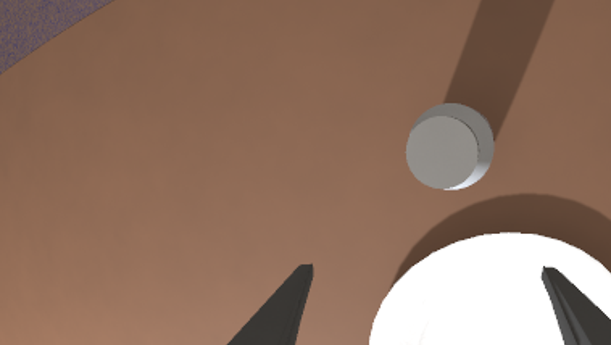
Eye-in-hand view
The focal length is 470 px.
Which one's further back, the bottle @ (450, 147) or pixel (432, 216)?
Pixel (432, 216)

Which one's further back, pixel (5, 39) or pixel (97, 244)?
Pixel (5, 39)

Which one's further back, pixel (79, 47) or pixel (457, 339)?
Pixel (79, 47)

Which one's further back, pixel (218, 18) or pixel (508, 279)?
Pixel (218, 18)

